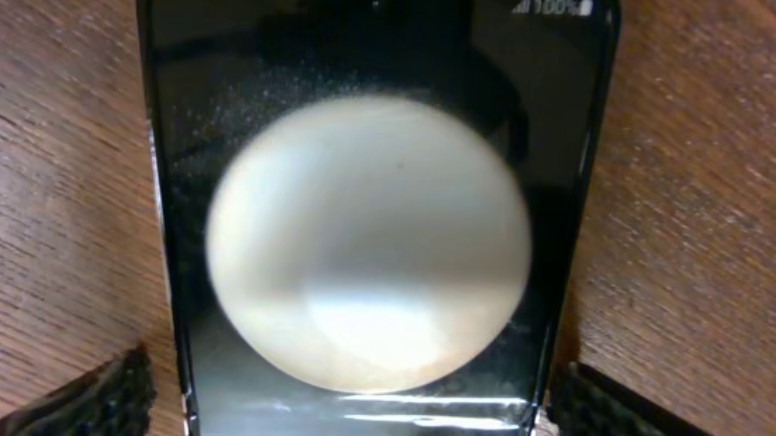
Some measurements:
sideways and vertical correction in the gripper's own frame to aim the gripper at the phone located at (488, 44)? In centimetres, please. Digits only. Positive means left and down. [-2.1, -6.6]
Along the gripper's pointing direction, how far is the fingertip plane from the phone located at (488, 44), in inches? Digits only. 0.2
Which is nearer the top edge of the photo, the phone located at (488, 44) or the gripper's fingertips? the phone located at (488, 44)
